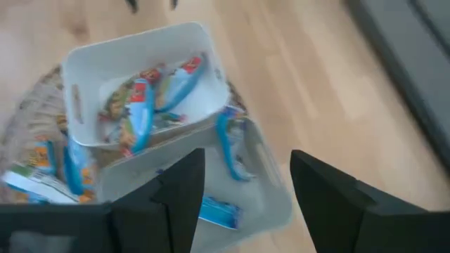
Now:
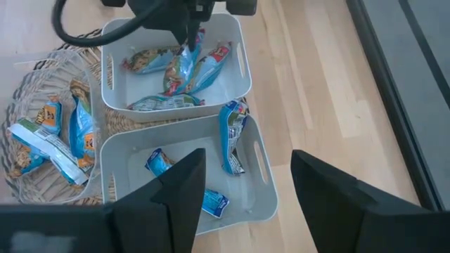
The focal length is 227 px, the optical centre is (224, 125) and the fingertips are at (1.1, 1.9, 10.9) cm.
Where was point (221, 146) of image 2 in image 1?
[224, 155]
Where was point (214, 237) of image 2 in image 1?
[235, 250]
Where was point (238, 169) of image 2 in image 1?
[245, 175]
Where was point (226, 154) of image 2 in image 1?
[230, 162]
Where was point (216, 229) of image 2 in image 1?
[236, 242]
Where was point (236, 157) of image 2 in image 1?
[242, 164]
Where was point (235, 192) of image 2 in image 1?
[248, 198]
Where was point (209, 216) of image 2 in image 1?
[224, 229]
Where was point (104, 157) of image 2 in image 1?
[105, 188]
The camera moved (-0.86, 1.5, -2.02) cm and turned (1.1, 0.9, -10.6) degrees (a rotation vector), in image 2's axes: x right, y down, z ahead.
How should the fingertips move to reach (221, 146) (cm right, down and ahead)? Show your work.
Match in image 1: (224, 155)
Lens distortion: small
With the camera's turn undone = (224, 155) rotated by (-1.1, -0.9, 10.6) degrees = (215, 159)
Parallax in y = 159 - 146 = 13 px
Pixels from centre = 159 - 125 = 34 px
Depth = (focal length * move down - pixels from centre * move ahead) / parallax = (227 * 1.5 - 34 * (-2.02)) / 13 = (340.5 - (-68.68)) / 13 = 409.18 / 13 = 31.5 cm
Right of the camera = (x - centre x) * depth / focal length = (221 - 224) * 31.5 / 227 = -0.4 cm
Down from the camera = (y - centre y) * depth / focal length = (146 - 125) * 31.5 / 227 = 2.9 cm
Offset = (right, down, depth) - fingertips = (-0.4, 2.9, 31.5) - (1.1, 1.9, 10.9) = (-1.5, 1.0, 20.6) cm
Between the fingers? no
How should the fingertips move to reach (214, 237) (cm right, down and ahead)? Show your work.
Match in image 1: (235, 250)
Lens distortion: small, but the shift is too small to rely on once the turn is undone
Estimated depth ~ 32.6 cm
Right of the camera ~ -1.3 cm
Down from the camera ~ 16.2 cm
Offset = (right, down, depth) - fingertips = (-1.3, 16.2, 32.6) - (1.1, 1.9, 10.9) = (-2.4, 14.3, 21.7) cm
Between the fingers? no
